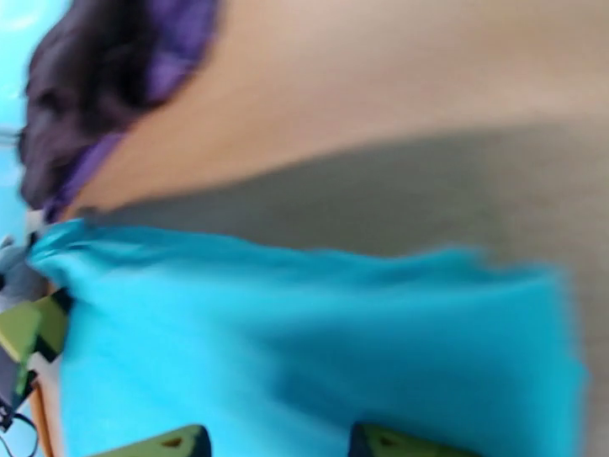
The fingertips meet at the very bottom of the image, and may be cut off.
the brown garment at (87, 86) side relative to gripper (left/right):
left
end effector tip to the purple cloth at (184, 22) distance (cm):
22.6
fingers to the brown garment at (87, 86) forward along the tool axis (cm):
11.7
